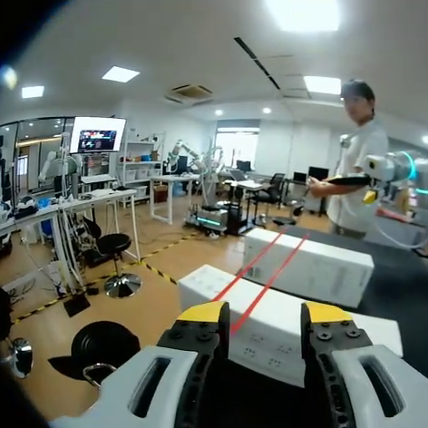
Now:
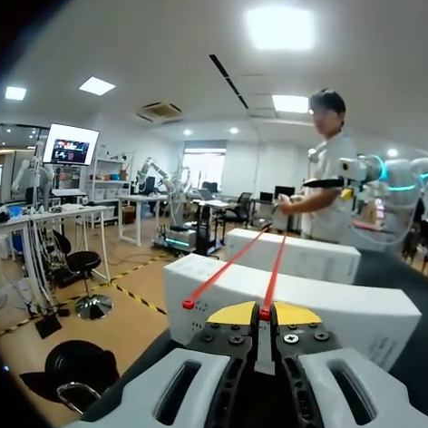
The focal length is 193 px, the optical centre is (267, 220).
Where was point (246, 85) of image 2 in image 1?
[275, 66]
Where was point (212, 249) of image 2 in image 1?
[244, 229]
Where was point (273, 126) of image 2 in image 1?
[306, 106]
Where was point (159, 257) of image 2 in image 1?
[190, 236]
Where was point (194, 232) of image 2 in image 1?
[226, 212]
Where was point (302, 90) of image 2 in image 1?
[334, 71]
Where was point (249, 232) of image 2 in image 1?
[268, 233]
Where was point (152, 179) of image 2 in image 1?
[185, 158]
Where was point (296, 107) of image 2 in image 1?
[329, 88]
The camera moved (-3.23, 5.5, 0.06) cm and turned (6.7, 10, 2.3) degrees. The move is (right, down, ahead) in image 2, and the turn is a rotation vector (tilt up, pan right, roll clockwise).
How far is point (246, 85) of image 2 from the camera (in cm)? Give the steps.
In image 1: (275, 66)
Lens distortion: too large to triangulate
Estimated depth ≈ 241.9 cm
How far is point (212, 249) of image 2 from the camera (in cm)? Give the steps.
In image 1: (244, 229)
Lens distortion: small
Without the rotation = (244, 229) rotated by (-6.7, -10, -2.3) degrees = (209, 254)
Shift in y = 254 − 249 = 5 px, too small to triangulate
Estimated depth ≈ 288.1 cm
